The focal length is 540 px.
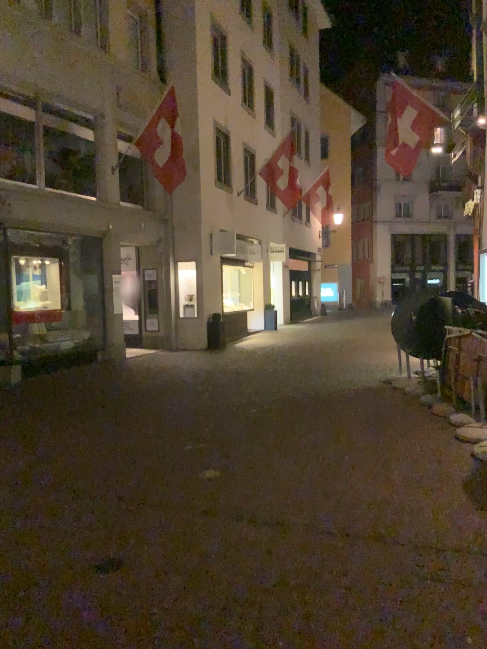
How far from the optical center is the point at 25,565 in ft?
10.3

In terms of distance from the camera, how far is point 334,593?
8.46 feet

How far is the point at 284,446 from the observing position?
4852mm

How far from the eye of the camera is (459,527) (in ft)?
10.1

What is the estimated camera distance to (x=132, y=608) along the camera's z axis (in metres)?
2.63

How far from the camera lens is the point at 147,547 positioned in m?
3.21

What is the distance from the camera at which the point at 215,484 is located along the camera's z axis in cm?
411

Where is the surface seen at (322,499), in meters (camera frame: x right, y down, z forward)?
(0.54, 1.22, 3.64)

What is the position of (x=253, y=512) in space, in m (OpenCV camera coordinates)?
(0.07, 1.28, 3.55)

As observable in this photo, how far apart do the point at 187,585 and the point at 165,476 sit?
1645mm

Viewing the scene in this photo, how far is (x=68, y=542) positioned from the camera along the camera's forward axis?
3.37 m

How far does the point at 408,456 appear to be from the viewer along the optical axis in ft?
14.1

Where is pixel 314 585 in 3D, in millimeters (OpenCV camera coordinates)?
(354, 1318, 2660)

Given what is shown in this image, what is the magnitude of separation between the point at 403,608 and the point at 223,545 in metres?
1.11
